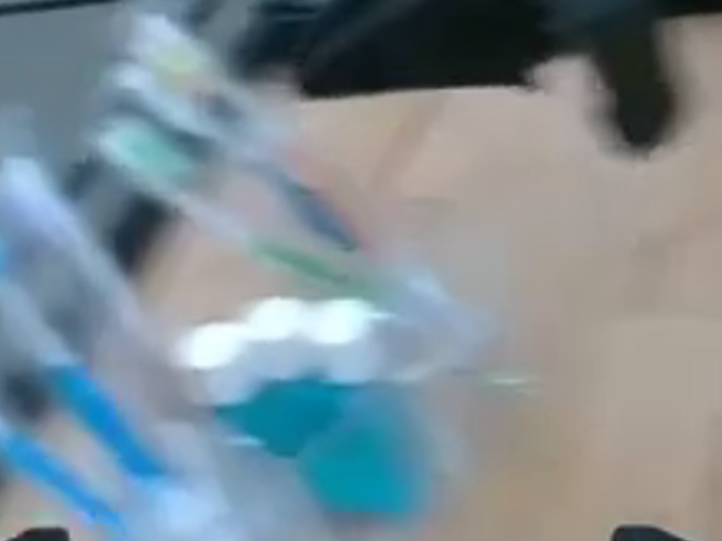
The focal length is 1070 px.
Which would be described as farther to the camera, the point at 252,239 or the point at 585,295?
the point at 585,295

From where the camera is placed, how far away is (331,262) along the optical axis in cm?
38.9

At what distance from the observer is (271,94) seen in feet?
2.216

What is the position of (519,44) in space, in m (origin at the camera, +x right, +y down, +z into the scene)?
(0.046, -0.067, 0.339)

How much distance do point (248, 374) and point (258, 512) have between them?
0.160 feet

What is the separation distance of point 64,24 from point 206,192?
2.779m

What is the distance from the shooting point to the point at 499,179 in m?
0.551

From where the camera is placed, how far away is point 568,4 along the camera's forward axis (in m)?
0.276

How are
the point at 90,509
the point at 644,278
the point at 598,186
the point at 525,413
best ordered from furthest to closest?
the point at 598,186
the point at 644,278
the point at 525,413
the point at 90,509

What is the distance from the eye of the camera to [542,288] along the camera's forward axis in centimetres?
48.4

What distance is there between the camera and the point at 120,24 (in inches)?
112.54

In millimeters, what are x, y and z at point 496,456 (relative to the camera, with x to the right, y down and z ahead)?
(52, 73, 421)

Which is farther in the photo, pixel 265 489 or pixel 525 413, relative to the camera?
pixel 525 413

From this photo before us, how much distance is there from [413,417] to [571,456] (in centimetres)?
6.8

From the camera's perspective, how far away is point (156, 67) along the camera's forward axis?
14.20 inches

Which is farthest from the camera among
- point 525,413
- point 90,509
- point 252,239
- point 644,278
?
point 644,278

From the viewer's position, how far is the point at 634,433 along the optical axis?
0.414 meters

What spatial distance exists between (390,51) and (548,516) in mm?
176

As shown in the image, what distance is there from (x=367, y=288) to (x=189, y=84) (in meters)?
0.097

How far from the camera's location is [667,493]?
390mm

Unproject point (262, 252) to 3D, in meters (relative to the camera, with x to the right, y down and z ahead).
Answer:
(-0.036, -0.006, 0.382)

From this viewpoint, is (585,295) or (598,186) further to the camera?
(598,186)

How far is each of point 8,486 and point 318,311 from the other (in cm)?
20.0
